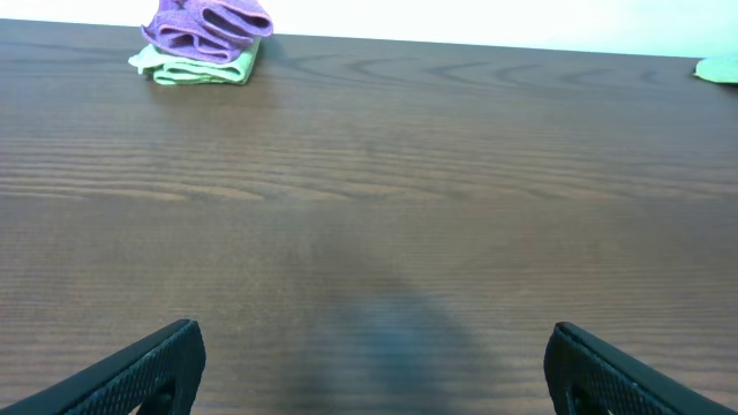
- Please give the three-axis offset from the jaws to the lime-green cloth near (x=173, y=69).
(A) 22.2 cm right; 2.8 cm down; 37.1 cm forward
(B) 22.2 cm left; 2.8 cm up; 37.1 cm forward
(C) 22.2 cm right; 2.8 cm up; 37.1 cm forward
(D) 22.2 cm left; 2.8 cm down; 37.1 cm forward
- B
